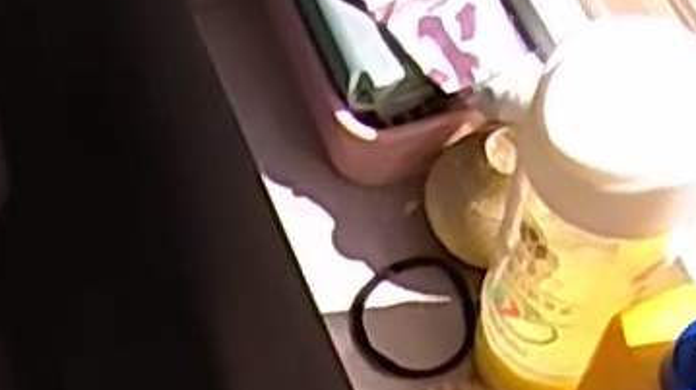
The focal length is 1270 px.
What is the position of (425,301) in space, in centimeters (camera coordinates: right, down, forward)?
(3.3, 4.6, 55.0)

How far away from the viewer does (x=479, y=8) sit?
21.27 inches

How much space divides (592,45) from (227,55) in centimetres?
26.3

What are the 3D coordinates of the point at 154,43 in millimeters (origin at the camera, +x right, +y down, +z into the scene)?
(-165, -129, 1077)

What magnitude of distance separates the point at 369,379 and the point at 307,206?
0.085 metres

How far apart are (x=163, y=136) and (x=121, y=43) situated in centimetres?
9.9

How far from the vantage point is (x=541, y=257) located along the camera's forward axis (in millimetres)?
403

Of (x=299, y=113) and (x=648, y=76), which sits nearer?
(x=648, y=76)

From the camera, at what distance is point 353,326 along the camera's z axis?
544 mm

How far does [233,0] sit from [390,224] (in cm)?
13.7

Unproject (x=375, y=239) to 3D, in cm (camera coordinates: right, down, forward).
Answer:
(1.2, 2.0, 56.1)

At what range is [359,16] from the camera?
0.548 m

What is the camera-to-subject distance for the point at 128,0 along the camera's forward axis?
1054mm

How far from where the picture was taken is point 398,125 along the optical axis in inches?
21.76

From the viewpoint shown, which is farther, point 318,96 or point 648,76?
point 318,96

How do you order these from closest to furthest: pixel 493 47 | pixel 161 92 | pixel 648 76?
pixel 648 76
pixel 493 47
pixel 161 92

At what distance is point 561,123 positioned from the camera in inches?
13.87

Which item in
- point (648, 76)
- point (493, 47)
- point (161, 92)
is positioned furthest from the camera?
point (161, 92)

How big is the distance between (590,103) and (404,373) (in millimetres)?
211

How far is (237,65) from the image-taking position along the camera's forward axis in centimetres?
58.7

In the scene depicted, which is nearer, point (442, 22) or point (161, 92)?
point (442, 22)

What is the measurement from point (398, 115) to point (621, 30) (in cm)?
19.8

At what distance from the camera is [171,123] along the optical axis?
1.126m
